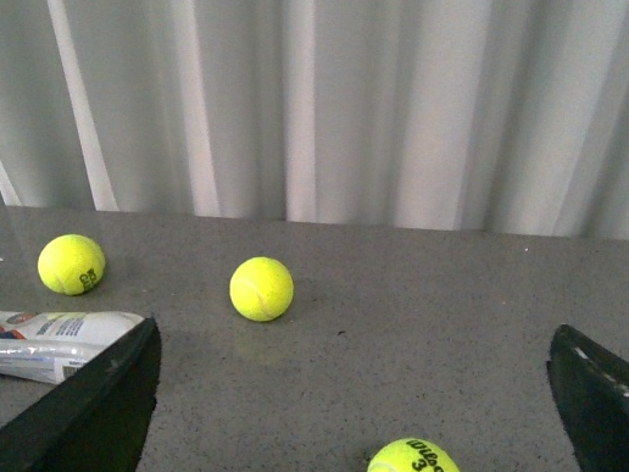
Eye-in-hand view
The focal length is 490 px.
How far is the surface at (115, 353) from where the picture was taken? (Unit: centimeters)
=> The surface at (115, 353) sits about 8.6 cm away.
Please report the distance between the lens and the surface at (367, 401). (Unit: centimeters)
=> Maybe 43.6 cm.
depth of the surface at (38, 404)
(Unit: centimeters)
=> 7.4 cm from the camera.
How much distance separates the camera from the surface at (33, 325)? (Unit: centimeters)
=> Close to 40.8 cm.
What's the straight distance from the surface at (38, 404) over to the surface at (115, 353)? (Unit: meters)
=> 0.015 m or so.
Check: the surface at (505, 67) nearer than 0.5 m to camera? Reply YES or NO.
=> NO.
